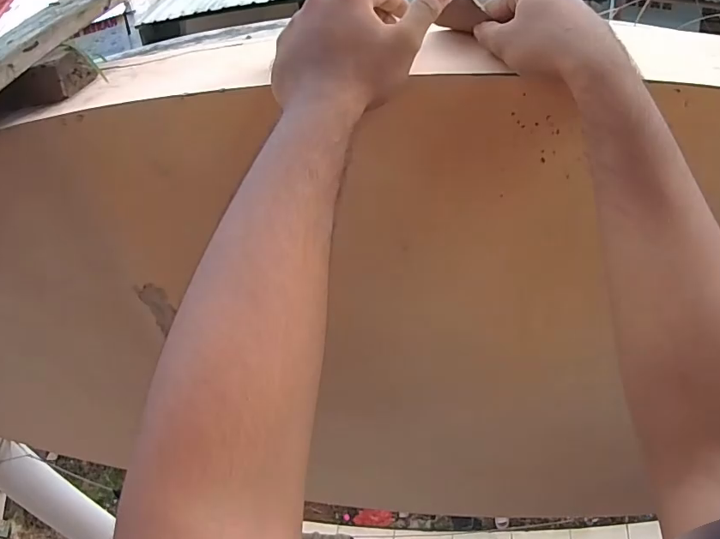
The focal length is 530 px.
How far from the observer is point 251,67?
1.385ft

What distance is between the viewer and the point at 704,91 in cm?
31.3

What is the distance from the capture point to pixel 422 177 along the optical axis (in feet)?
1.357

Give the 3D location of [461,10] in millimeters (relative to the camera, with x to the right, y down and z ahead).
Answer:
(77, -217, 396)

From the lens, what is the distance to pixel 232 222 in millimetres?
278

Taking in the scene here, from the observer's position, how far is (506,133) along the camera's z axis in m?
0.376

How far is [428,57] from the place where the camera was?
1.333 ft

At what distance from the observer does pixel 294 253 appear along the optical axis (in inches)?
10.44

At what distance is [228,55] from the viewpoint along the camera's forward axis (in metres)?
0.472

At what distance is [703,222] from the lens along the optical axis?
240 millimetres

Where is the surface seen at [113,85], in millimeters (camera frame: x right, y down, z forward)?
(-260, -177, 471)

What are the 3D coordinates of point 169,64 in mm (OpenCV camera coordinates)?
(-206, -204, 492)
